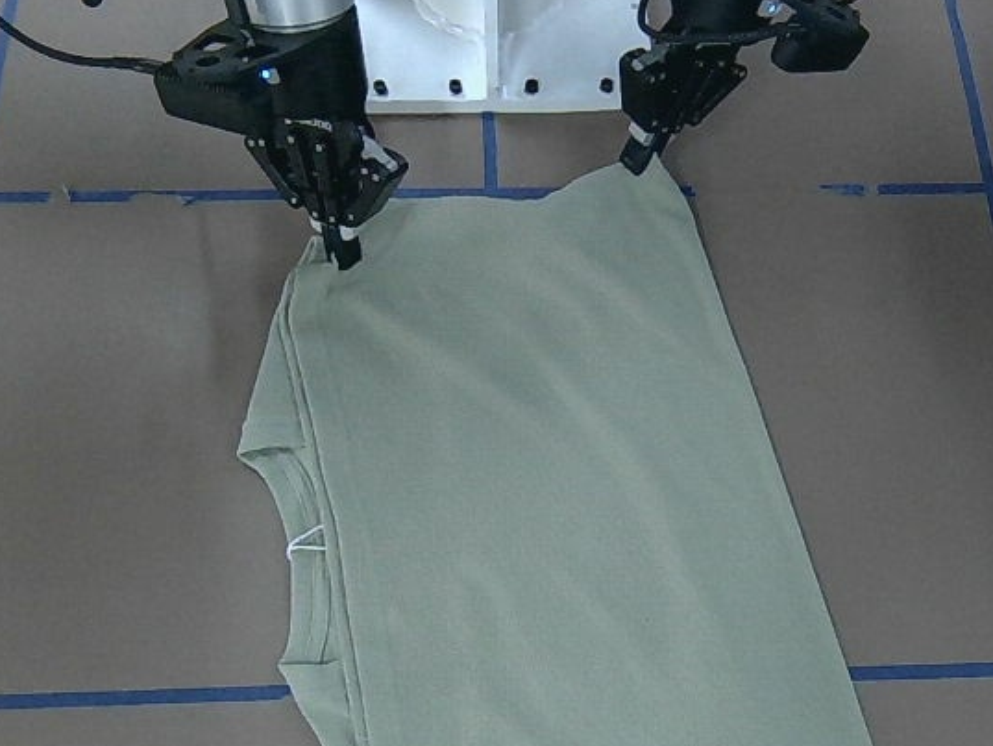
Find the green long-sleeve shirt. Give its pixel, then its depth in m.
(581, 635), 0.842 m
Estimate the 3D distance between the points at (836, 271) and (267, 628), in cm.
49.9
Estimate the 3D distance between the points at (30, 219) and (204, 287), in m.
0.148
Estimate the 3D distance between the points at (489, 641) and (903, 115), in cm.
57.2
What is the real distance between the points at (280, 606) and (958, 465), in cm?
48.6
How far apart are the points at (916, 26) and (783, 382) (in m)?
0.380
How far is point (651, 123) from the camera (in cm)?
93.4
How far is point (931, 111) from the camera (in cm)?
105.9
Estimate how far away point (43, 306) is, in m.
0.935
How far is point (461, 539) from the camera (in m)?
0.873
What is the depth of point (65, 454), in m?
0.887
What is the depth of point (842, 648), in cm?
85.2
